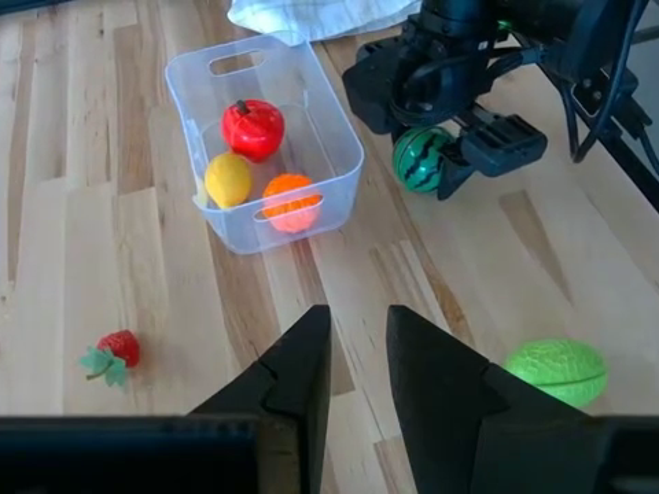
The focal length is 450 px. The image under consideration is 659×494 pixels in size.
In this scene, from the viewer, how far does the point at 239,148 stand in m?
0.42

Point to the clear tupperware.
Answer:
[337,165]

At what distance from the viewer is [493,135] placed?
318mm

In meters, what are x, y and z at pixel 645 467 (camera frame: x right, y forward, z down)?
(0.027, 0.038, 0.019)

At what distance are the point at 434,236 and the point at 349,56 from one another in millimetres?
266

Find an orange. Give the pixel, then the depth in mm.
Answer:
[291,199], 342 mm

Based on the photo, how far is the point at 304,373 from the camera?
7.0 centimetres

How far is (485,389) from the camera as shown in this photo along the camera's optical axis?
6.6 cm

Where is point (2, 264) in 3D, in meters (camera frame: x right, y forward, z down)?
(-0.306, 0.409, 0.016)

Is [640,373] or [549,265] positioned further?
[549,265]

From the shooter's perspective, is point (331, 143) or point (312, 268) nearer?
point (312, 268)

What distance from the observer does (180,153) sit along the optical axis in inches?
18.50

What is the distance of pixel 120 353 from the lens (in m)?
0.34

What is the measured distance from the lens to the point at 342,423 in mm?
328

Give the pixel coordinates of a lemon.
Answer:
(228, 180)

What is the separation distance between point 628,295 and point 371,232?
221 millimetres

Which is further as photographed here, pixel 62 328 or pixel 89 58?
pixel 89 58

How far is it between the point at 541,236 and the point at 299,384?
1.274 feet

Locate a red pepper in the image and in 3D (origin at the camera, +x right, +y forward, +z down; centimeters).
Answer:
(256, 126), at (-6.7, 40.8, -11.0)

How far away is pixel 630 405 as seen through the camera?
0.33 metres

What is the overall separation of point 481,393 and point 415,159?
34.1 centimetres
